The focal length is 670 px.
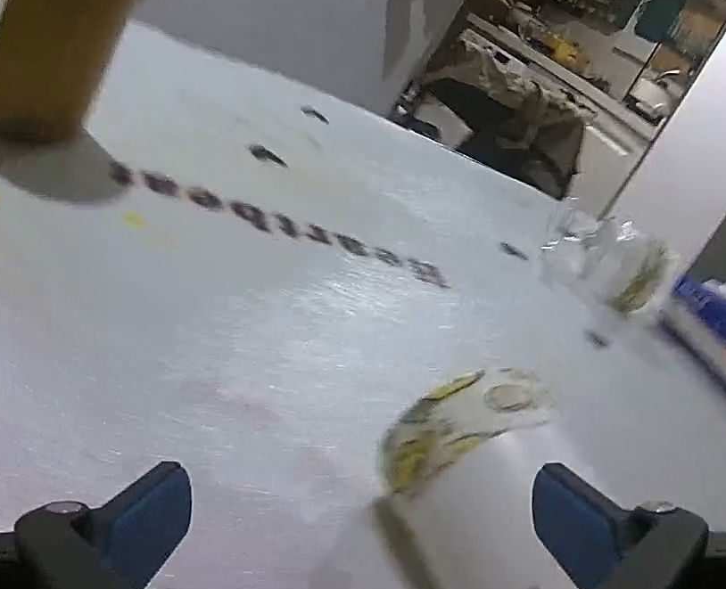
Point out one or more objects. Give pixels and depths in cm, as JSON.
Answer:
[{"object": "cup", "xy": [473, 489], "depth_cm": 18.2}]

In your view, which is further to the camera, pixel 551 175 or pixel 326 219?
pixel 551 175

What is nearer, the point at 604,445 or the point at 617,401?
the point at 604,445

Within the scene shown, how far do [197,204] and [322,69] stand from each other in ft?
3.386

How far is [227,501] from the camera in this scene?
0.647 feet

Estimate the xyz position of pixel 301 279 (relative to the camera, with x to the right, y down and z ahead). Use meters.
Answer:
(-0.032, -0.008, 0.340)

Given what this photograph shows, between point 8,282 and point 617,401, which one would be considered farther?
point 617,401

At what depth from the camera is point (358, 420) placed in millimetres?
267

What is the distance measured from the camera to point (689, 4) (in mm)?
2441

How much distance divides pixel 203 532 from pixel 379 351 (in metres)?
0.153

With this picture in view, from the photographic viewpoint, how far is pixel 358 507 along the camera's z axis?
0.225 meters

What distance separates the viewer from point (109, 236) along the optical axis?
28.4cm

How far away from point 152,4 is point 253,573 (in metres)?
1.194

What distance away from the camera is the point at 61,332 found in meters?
0.219

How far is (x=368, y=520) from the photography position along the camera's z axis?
0.725 feet

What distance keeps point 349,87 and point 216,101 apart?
2.863ft

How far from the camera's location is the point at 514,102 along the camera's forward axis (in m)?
1.408

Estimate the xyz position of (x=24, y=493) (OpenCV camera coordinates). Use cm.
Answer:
(-9.2, 5.3, 15.9)
